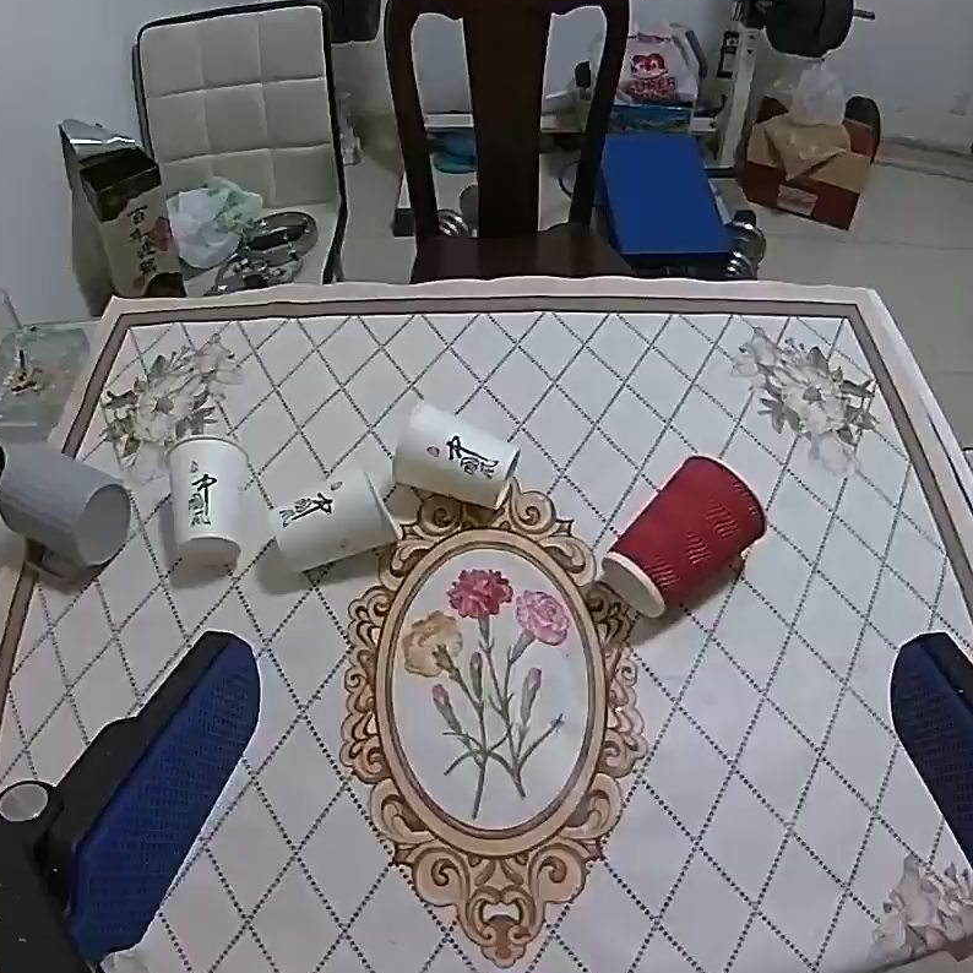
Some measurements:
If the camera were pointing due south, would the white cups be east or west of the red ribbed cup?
east

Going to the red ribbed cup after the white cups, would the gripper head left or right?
right

